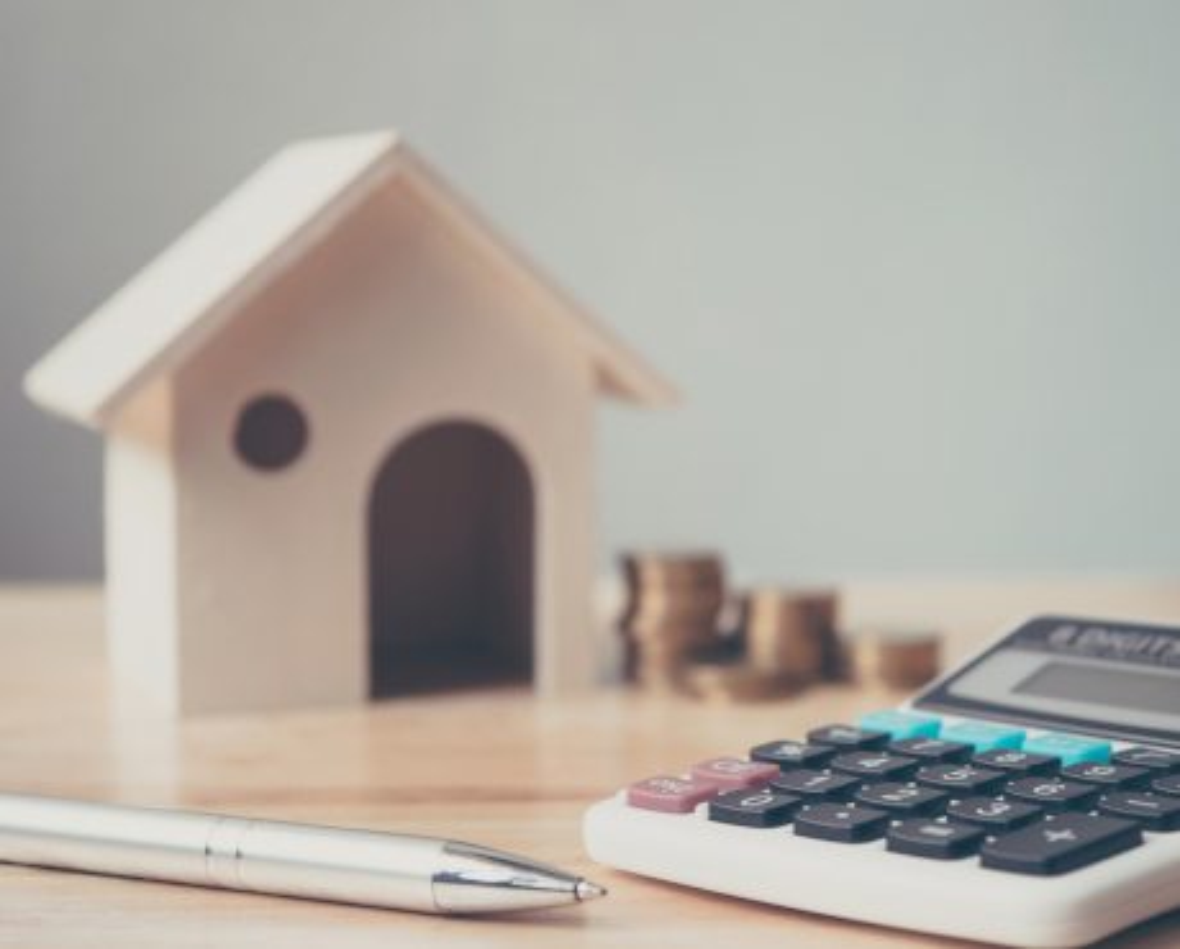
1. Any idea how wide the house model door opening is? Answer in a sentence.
It's about 1.4 inches across.
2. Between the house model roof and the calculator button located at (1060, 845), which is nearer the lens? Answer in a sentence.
The calculator button is closer to the camera.
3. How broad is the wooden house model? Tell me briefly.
Maybe 4.7 inches.
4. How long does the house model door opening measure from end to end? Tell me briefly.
Looks like 2.3 inches.
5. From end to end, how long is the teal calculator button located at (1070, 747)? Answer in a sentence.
I'd guess 0.5 inches.
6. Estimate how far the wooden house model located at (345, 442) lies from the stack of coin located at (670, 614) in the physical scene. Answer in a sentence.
I get 3.2 inches.
